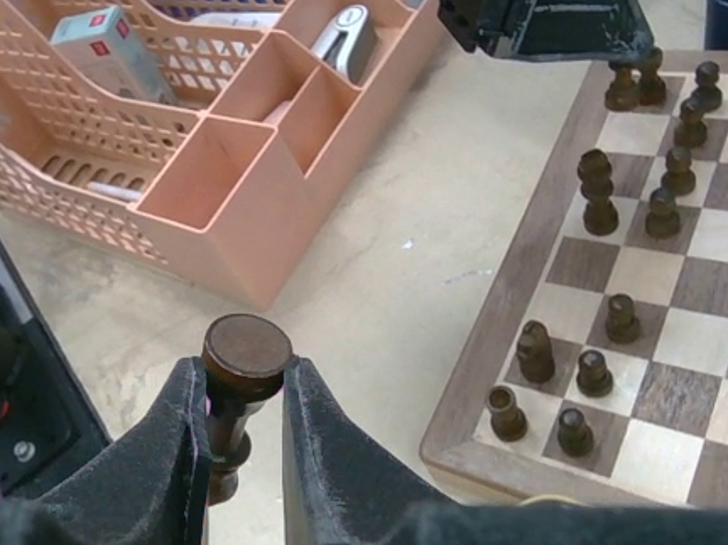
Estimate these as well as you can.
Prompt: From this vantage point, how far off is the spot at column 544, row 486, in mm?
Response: 341

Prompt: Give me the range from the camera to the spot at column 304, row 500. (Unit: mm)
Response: 77

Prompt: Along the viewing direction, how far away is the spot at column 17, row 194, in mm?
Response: 568

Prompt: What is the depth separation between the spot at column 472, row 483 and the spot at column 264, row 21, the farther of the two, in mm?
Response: 250

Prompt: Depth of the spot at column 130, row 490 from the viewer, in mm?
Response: 76

